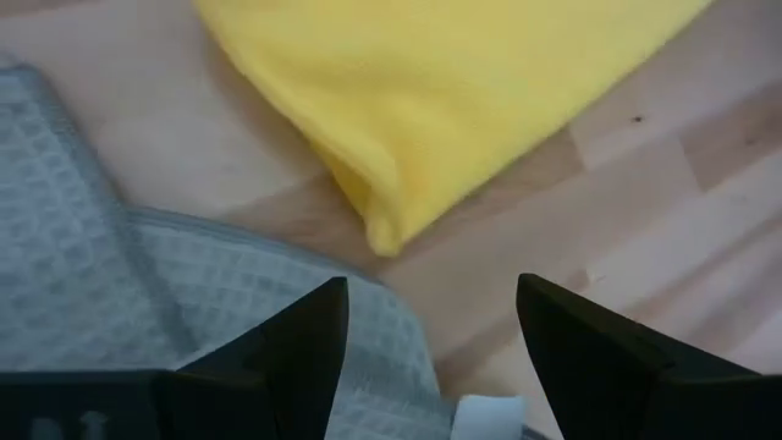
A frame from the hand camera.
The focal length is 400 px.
remaining stroke from the jaw tips to the sage cloth seen at 110,269: 1.0 cm
left or right from the jaws to the sage cloth seen at 110,269: Left
